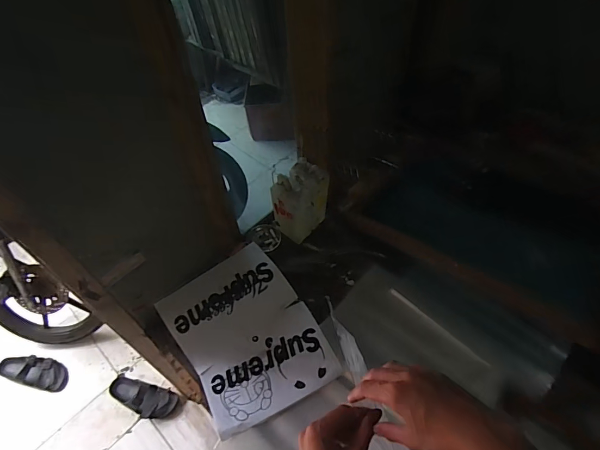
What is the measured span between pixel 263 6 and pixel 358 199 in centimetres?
117.0

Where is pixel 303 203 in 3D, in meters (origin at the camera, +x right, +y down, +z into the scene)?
(0.011, -0.057, 0.995)

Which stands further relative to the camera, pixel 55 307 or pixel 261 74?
pixel 261 74

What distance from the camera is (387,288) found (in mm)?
1010

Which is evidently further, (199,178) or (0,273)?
(0,273)

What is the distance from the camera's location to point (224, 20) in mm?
1979

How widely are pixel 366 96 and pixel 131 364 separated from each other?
142.0cm

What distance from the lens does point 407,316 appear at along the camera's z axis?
3.069ft

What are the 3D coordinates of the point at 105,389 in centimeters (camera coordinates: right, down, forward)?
(-77.9, 65.8, 156.8)

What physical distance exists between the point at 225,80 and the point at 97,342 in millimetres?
1741

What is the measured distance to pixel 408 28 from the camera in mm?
1181

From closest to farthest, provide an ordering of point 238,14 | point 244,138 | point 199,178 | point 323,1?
point 199,178, point 323,1, point 238,14, point 244,138

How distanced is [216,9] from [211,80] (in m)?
0.66

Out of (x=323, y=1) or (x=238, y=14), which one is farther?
(x=238, y=14)

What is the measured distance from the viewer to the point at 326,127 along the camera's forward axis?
1169mm

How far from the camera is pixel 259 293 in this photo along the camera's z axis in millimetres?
997

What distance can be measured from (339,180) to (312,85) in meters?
0.30

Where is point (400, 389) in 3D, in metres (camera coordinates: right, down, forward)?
(0.109, 0.179, 0.417)

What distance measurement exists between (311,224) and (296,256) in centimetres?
10.3

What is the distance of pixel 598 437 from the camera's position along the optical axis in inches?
52.11

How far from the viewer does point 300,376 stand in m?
0.90

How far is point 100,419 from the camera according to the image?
58.93 inches

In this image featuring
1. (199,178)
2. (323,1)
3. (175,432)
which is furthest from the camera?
(175,432)
